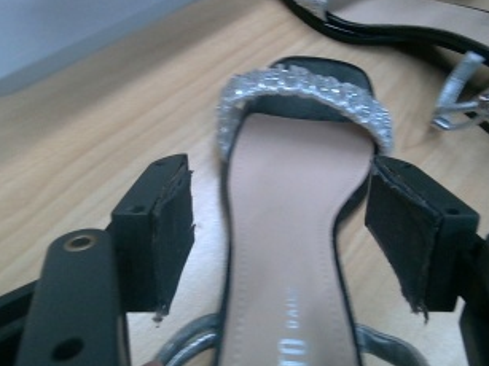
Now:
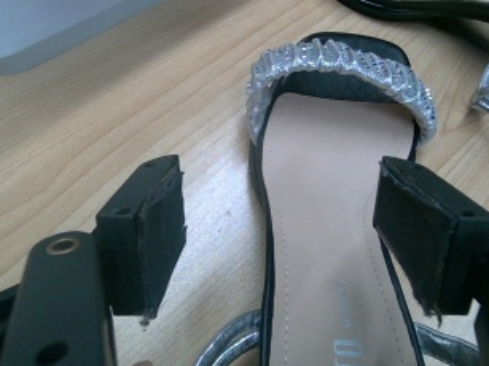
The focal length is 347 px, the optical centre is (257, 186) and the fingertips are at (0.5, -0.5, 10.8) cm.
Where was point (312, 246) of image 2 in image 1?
[270, 255]
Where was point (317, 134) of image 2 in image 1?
[283, 152]
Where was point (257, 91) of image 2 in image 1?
[224, 113]
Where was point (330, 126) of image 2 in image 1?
[295, 144]
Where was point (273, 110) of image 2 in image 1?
[242, 130]
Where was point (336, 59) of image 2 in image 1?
[297, 84]
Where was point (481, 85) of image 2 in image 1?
[437, 105]
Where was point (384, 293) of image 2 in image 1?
[331, 298]
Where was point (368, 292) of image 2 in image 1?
[317, 296]
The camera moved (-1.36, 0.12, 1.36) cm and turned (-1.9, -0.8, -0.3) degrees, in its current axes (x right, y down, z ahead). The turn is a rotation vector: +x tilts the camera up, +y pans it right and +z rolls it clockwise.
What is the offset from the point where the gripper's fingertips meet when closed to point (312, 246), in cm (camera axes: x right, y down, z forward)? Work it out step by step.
Match in image 1: (270, 255)
Lens distortion: small
Corrected for the turn = (270, 255) rotated by (1.9, 0.8, 0.3) degrees = (274, 243)
Parallax in x = 274 − 312 = -38 px
Pixels from centre = 274 − 257 = 17 px
Depth = (focal length × move right − pixels from centre × move ahead) / parallax = (347 × (-1.36) − 17 × 1.36) / (-38) = (-471.92 − 23.12) / (-38) = -495.04 / (-38) = 13.0 cm
Right of the camera = (x − centre x) × depth / focal length = (312 − 257) × 13.0 / 347 = 2.1 cm
Down from the camera = (y − centre y) × depth / focal length = (246 − 186) × 13.0 / 347 = 2.2 cm
From the fingertips = (right, down, depth) − fingertips = (2.1, 2.2, 13.0) − (0.5, -0.5, 10.8) = (1.6, 2.7, 2.2) cm
Would closing now pinch that exact spot? no
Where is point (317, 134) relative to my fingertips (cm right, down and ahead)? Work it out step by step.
Match in image 1: (283, 152)
Lens distortion: small
Corrected for the turn = (283, 152) rotated by (1.9, 0.8, 0.3) degrees = (288, 140)
Parallax in x = 288 − 317 = -29 px
Pixels from centre = 288 − 257 = 31 px
Depth = (focal length × move right − pixels from centre × move ahead) / parallax = (347 × (-1.36) − 31 × 1.36) / (-29) = (-471.92 − 42.16) / (-29) = -514.08 / (-29) = 17.7 cm
Right of the camera = (x − centre x) × depth / focal length = (317 − 257) × 17.7 / 347 = 3.1 cm
Down from the camera = (y − centre y) × depth / focal length = (134 − 186) × 17.7 / 347 = -2.7 cm
From the fingertips = (right, down, depth) − fingertips = (3.1, -2.7, 17.7) − (0.5, -0.5, 10.8) = (2.6, -2.2, 6.9) cm
Would closing now pinch that exact spot? no
